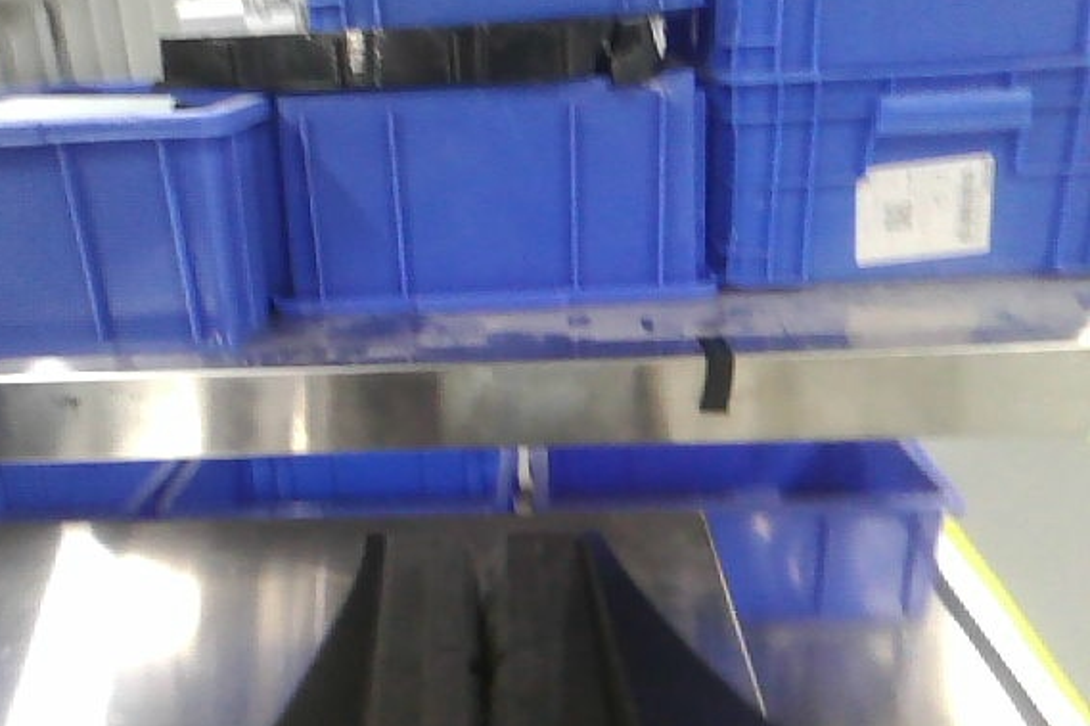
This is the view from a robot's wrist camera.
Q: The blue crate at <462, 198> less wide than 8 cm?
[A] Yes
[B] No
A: B
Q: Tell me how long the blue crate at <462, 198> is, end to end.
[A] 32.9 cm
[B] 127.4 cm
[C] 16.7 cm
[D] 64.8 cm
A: A
